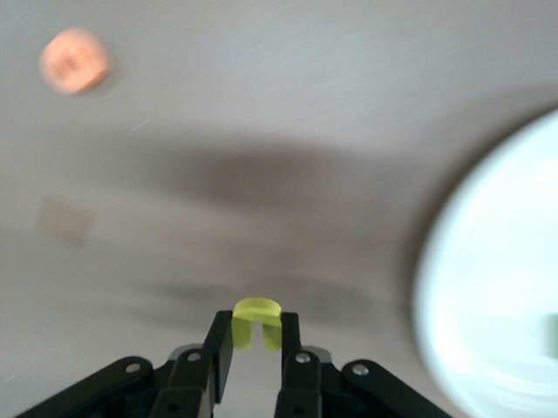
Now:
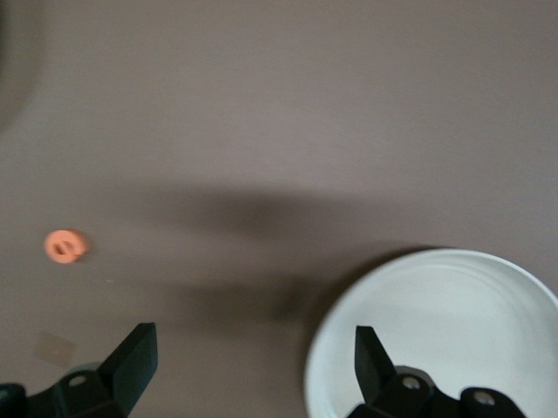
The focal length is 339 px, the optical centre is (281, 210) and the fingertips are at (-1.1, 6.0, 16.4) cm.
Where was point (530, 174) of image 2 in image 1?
out of view
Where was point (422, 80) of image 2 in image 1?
out of view
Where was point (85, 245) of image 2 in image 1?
[103, 61]
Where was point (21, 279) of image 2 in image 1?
[11, 117]
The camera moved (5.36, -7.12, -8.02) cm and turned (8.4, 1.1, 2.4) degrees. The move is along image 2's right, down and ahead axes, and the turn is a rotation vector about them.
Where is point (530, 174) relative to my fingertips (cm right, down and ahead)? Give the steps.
Match in image 1: out of view, so can't triangulate
Depth by eye ~ 25.0 cm
Right of the camera ~ 18.7 cm
Down from the camera ~ -2.7 cm
Offset = (right, down, depth) - fingertips = (18.7, -2.7, 25.0) - (-1.1, 6.0, 16.4) = (19.8, -8.7, 8.6) cm
Between the fingers? no
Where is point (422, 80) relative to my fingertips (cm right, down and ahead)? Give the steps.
Match in image 1: out of view, so can't triangulate
Depth by eye ~ 24.4 cm
Right of the camera ~ 10.3 cm
Down from the camera ~ -9.5 cm
Offset = (right, down, depth) - fingertips = (10.3, -9.5, 24.4) - (-1.1, 6.0, 16.4) = (11.4, -15.5, 8.0) cm
Between the fingers? no
